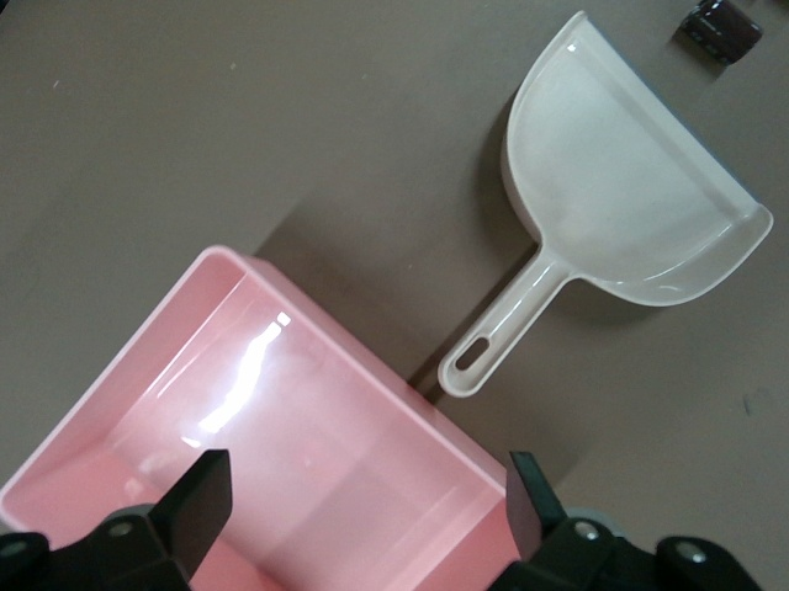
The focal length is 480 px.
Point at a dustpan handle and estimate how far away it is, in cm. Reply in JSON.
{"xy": [483, 347], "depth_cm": 34.7}
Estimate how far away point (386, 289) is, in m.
0.408
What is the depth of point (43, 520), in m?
0.332
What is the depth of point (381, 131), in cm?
39.5
